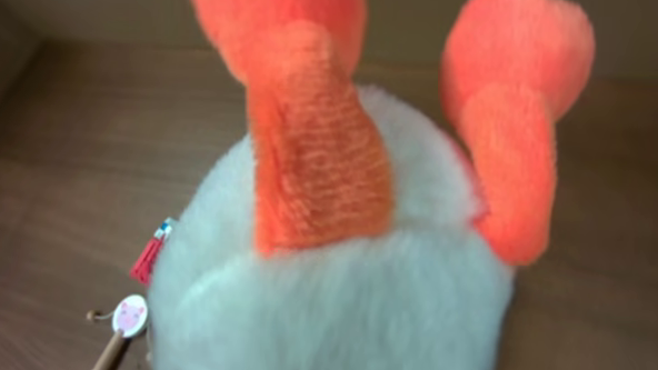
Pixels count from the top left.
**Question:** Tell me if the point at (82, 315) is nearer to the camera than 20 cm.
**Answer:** No.

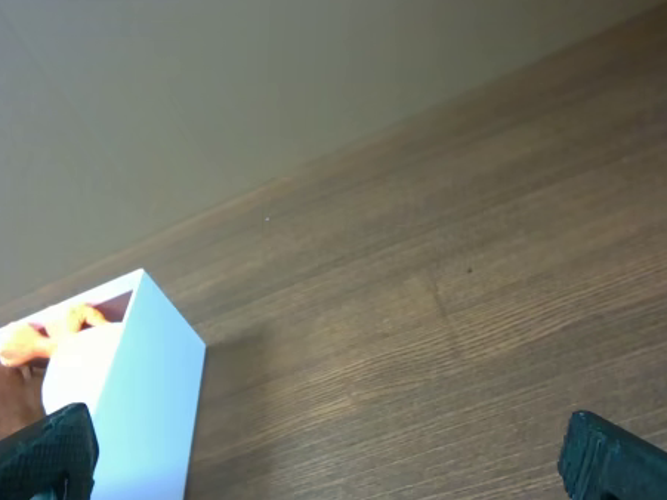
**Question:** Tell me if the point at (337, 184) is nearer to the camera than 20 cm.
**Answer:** No.

